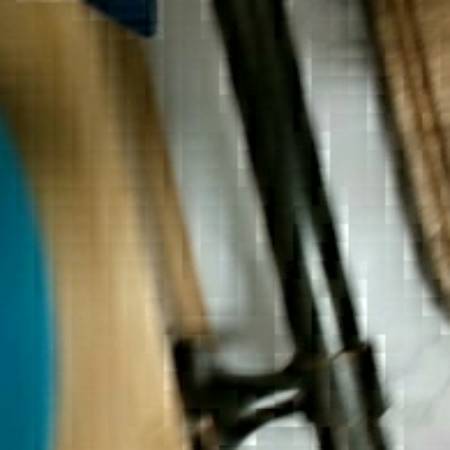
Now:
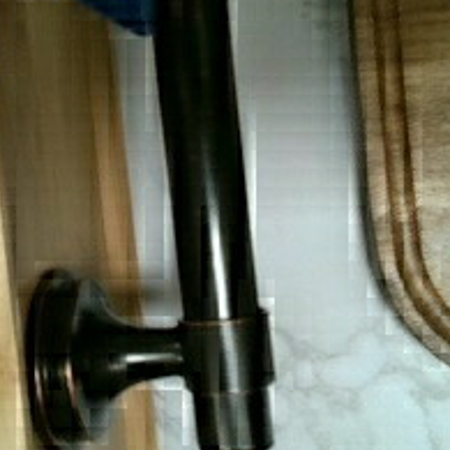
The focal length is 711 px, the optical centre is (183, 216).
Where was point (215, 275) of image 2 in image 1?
[323, 313]
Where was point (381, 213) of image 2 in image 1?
[435, 231]
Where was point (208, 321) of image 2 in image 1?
[322, 360]
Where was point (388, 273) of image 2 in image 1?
[448, 287]
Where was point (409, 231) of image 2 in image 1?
out of view
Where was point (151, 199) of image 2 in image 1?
[203, 246]
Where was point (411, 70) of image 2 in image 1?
[438, 93]
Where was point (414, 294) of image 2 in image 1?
out of view
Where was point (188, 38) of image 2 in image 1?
[266, 94]
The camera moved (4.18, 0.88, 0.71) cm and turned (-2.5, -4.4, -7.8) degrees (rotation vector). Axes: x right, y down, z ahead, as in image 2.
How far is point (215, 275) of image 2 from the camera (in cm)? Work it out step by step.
In image 1: (323, 313)
Lens distortion: small
With the camera's turn undone = (323, 313) rotated by (2.5, 4.4, 7.8) degrees = (367, 305)
Disparity in x = 367 - 215 = 152 px
Pixels from centre = 367 - 183 = 184 px
Depth = (focal length * move right - pixels from centre * move ahead) / disparity = (711 * 4.18 - 184 * 0.71) / 152 = (2971.98 - 130.64) / 152 = 2841.34 / 152 = 18.7 cm
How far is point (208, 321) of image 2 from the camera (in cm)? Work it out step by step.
In image 1: (322, 360)
Lens distortion: small
With the camera's turn undone = (322, 360) rotated by (2.5, 4.4, 7.8) degrees = (359, 352)
Disparity in x = 359 - 208 = 151 px
Pixels from centre = 359 - 183 = 176 px
Depth = (focal length * move right - pixels from centre * move ahead) / disparity = (711 * 4.18 - 176 * 0.71) / 151 = (2971.98 - 124.96) / 151 = 2847.02 / 151 = 18.9 cm
